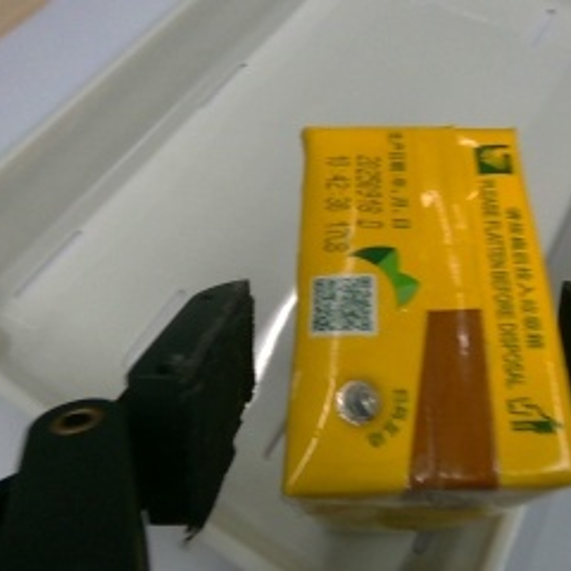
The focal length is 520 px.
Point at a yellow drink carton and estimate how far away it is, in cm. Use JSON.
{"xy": [434, 322], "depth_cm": 7.6}
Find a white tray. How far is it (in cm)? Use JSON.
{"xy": [34, 251], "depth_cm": 20.8}
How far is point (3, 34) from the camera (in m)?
0.302
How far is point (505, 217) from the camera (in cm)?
8.5
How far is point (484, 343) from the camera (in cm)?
7.4
